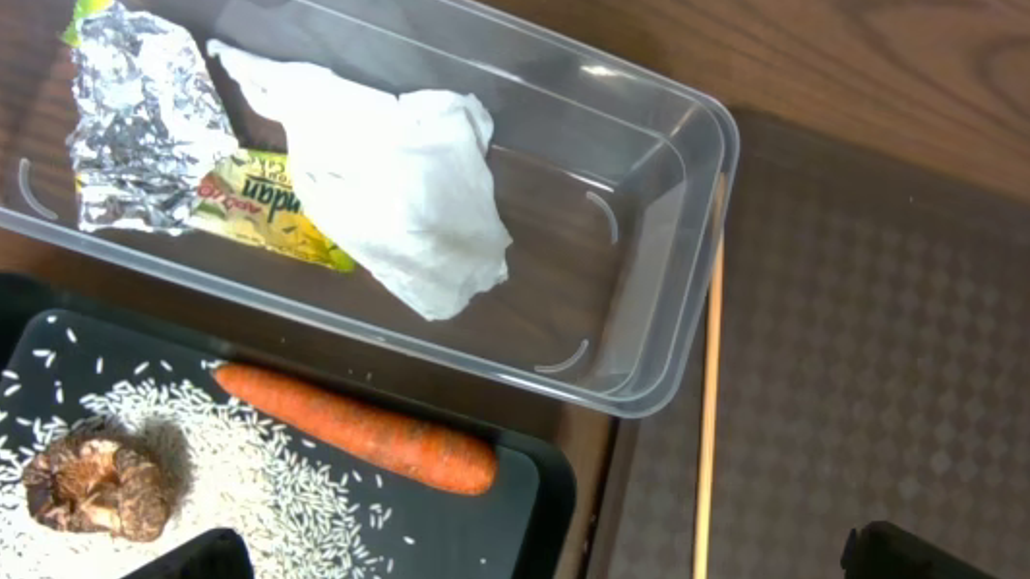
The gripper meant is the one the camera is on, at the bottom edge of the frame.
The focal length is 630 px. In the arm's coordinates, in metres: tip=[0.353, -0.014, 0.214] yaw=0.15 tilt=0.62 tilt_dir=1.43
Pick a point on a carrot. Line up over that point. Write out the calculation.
Carrot: at (426, 452)
Where the gripper would land: (461, 465)
Offset right in the image ≈ -0.016 m
Offset up in the image ≈ 0.006 m
Image right, in the arm's axes = (cos(yaw), sin(yaw)) = (cos(0.15), sin(0.15)) = (0.989, 0.149)
Image up, in the arm's axes = (-sin(yaw), cos(yaw)) = (-0.149, 0.989)
Move = offset right × image right + offset up × image up = -0.016 × (0.989, 0.149) + 0.006 × (-0.149, 0.989) = (-0.017, 0.004) m
New position = tip + move = (0.353, -0.014) + (-0.017, 0.004) = (0.336, -0.010) m
Length of the move = √((-0.017)² + 0.004²) = 0.017 m
Lined up already (within 0.02 m)? 0.017 < 0.02, so yes
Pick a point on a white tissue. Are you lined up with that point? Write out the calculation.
White tissue: at (393, 182)
Where the gripper would land: (461, 465)
Offset right in the image ≈ -0.035 m
Offset up in the image ≈ 0.129 m
Image right, in the arm's axes = (cos(yaw), sin(yaw)) = (cos(0.15), sin(0.15)) = (0.989, 0.149)
Image up, in the arm's axes = (-sin(yaw), cos(yaw)) = (-0.149, 0.989)
Move = offset right × image right + offset up × image up = -0.035 × (0.989, 0.149) + 0.129 × (-0.149, 0.989) = (-0.054, 0.122) m
New position = tip + move = (0.353, -0.014) + (-0.054, 0.122) = (0.299, 0.108) m
Length of the move = √((-0.054)² + 0.122²) = 0.133 m
Lined up (within 0.02 m)? 0.133 ≥ 0.02, so no
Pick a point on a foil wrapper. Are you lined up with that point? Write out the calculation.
Foil wrapper: at (151, 140)
Where the gripper would land: (461, 465)
Offset right in the image ≈ -0.143 m
Offset up in the image ≈ 0.145 m
Image right, in the arm's axes = (cos(yaw), sin(yaw)) = (cos(0.15), sin(0.15)) = (0.989, 0.149)
Image up, in the arm's axes = (-sin(yaw), cos(yaw)) = (-0.149, 0.989)
Move = offset right × image right + offset up × image up = -0.143 × (0.989, 0.149) + 0.145 × (-0.149, 0.989) = (-0.163, 0.122) m
New position = tip + move = (0.353, -0.014) + (-0.163, 0.122) = (0.190, 0.108) m
Length of the move = √((-0.163)² + 0.122²) = 0.204 m
Lined up (within 0.02 m)? 0.204 ≥ 0.02, so no
